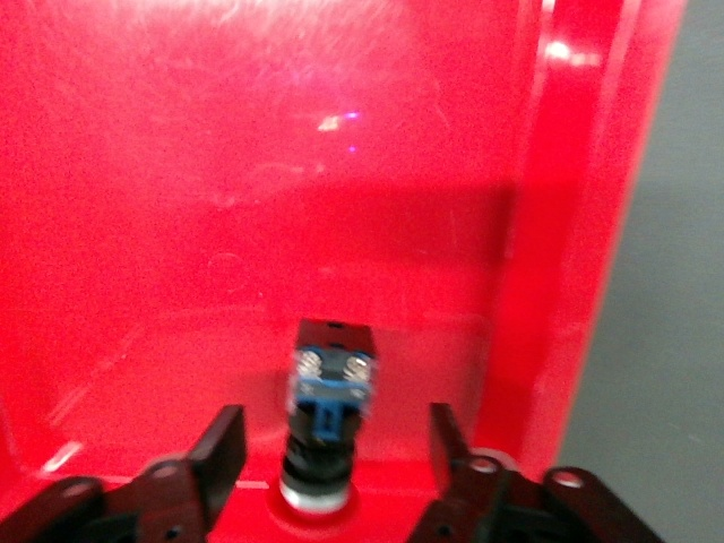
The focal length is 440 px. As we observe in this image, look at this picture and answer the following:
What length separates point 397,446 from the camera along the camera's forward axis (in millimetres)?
206

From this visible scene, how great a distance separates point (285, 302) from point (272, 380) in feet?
0.127

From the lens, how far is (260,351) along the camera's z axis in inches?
7.32

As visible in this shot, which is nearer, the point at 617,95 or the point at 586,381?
the point at 617,95

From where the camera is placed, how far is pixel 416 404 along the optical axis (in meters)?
0.197

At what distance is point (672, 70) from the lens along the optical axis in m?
0.147

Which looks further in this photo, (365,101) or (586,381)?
(586,381)

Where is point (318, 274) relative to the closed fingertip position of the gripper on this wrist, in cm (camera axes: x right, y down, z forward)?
(-0.8, -6.3, 0.9)

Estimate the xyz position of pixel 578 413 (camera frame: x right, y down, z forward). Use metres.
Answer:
(0.098, 0.063, 0.200)

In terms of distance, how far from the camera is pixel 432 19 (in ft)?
0.461

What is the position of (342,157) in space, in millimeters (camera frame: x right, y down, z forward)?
(-8, -42, 156)

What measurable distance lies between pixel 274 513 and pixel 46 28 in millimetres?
180

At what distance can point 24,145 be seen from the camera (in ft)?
0.504

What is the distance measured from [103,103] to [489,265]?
0.494 ft

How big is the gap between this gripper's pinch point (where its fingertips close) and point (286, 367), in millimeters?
41

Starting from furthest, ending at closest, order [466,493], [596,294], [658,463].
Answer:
[658,463] → [596,294] → [466,493]

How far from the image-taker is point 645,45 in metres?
0.121

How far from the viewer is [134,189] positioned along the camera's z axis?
160 millimetres

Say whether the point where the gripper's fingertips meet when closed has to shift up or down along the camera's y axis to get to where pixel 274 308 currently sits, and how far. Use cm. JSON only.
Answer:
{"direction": "up", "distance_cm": 4.9}

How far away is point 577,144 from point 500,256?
0.162 feet

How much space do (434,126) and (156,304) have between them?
0.424ft

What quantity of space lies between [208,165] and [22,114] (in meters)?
0.064

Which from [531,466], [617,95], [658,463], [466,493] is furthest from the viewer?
[658,463]

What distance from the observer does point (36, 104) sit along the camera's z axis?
14.9cm

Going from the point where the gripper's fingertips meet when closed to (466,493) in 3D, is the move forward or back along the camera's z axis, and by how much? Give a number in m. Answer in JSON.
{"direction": "back", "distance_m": 0.065}

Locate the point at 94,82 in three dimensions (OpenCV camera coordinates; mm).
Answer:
(-91, -65, 146)

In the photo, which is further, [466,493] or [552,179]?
[552,179]
